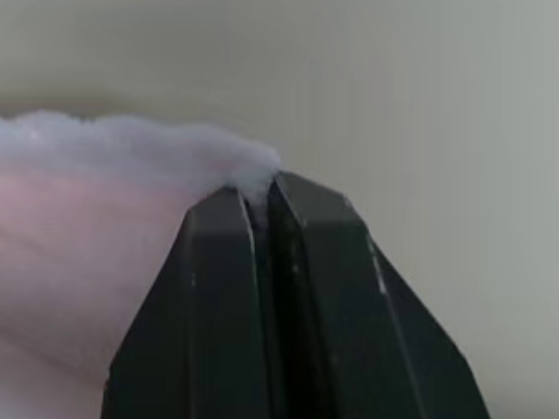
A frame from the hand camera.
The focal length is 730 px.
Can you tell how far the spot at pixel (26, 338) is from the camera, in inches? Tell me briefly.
3.9 inches from the camera.
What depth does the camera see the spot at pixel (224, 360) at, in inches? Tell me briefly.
It's about 2.5 inches away.
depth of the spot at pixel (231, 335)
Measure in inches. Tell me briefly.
Its depth is about 2.6 inches.
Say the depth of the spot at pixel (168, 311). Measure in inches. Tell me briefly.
2.8 inches.
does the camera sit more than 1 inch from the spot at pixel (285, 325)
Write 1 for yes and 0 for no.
1
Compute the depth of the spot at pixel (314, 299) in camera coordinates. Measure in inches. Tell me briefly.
Around 2.7 inches.
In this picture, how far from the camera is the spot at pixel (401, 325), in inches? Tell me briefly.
I'd say 2.7 inches.
